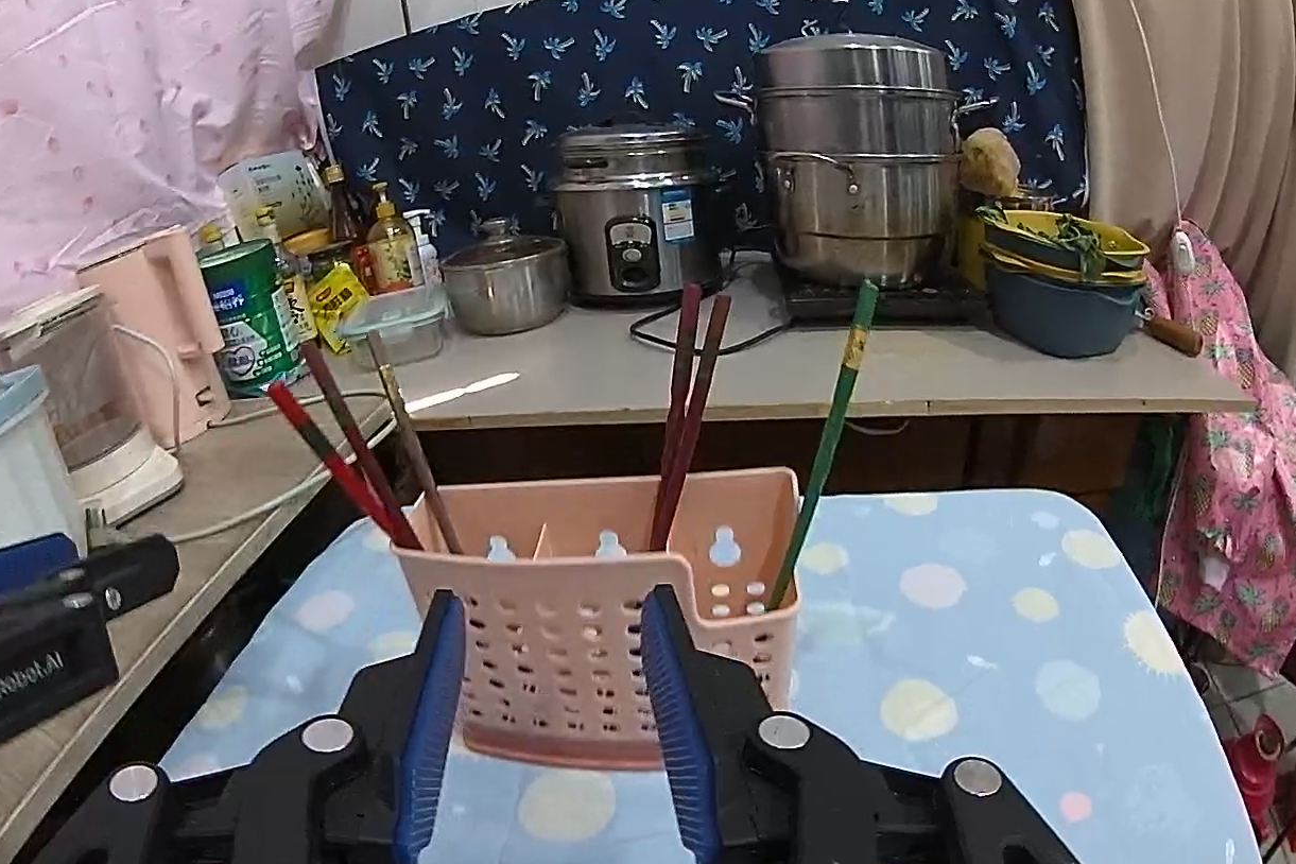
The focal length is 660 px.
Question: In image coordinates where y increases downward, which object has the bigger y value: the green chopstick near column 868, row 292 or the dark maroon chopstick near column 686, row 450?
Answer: the dark maroon chopstick

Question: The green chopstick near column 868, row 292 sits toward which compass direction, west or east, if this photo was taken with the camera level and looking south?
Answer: west

